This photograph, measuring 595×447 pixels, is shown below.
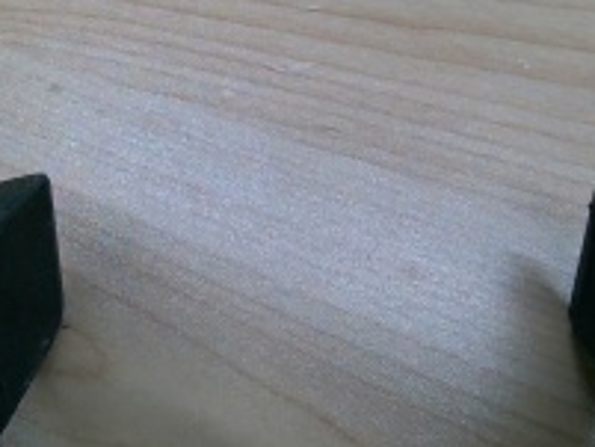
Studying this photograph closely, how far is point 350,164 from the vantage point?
0.11 metres

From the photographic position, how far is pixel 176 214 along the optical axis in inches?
4.24

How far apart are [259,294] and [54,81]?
0.186 ft

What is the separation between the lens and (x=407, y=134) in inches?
4.59

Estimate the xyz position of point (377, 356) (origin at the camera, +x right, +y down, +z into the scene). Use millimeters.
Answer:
(12, 20, 100)

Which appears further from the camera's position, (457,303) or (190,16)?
(190,16)

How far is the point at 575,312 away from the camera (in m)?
0.10

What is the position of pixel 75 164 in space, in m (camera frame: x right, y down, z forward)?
(-0.039, -0.010, 0.111)

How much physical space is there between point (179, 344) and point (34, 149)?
4.4 centimetres

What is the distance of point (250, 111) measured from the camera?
11.7cm

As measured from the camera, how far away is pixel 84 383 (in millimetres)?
96

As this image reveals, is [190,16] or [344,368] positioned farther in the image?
[190,16]

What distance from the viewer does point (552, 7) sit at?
13.1 cm

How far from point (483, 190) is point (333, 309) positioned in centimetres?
3.4

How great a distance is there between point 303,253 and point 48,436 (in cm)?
4.7

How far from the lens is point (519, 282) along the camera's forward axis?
10.6 centimetres

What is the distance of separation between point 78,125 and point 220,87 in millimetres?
27

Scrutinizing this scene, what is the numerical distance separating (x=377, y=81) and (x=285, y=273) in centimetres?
4.2

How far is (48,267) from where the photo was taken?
85mm

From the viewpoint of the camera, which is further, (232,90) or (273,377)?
(232,90)

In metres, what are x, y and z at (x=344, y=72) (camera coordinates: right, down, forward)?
(0.009, -0.029, 0.121)
